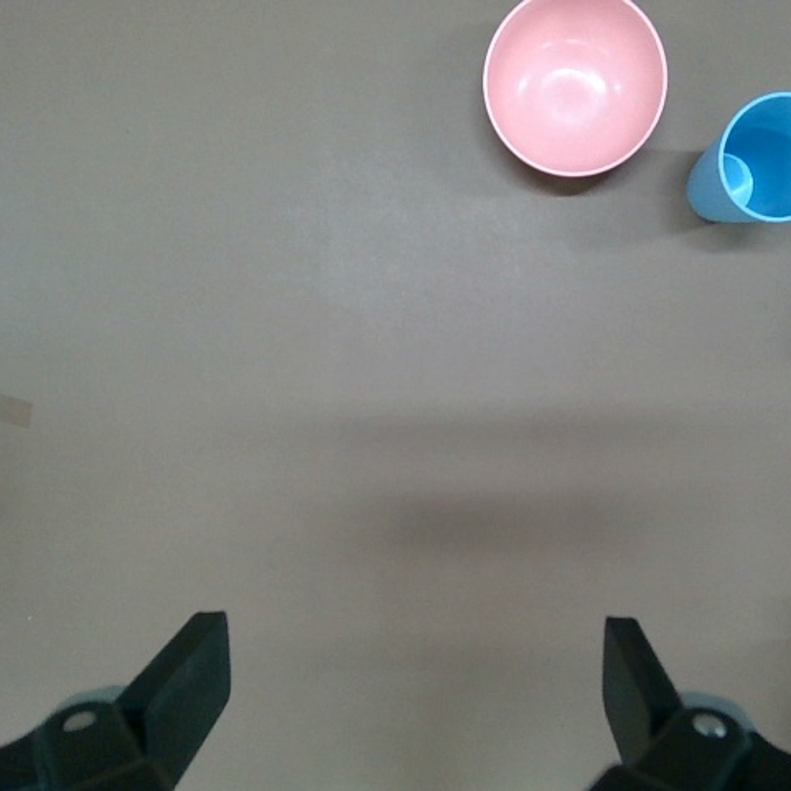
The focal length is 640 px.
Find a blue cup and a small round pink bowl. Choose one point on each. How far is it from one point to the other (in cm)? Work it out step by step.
Blue cup: at (773, 165), depth: about 48.3 cm
Small round pink bowl: at (575, 78), depth: about 49.8 cm
Difference across the image: about 16.6 cm
Depth difference = 49.8 - 48.3 = 1.5 cm
Straight-line distance = sqrt(difference across the image^2 + depth difference^2) = sqrt(16.6^2 + 1.5^2) = 16.7 cm
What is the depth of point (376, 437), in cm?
55.2
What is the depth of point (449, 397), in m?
0.547
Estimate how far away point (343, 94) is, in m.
0.515
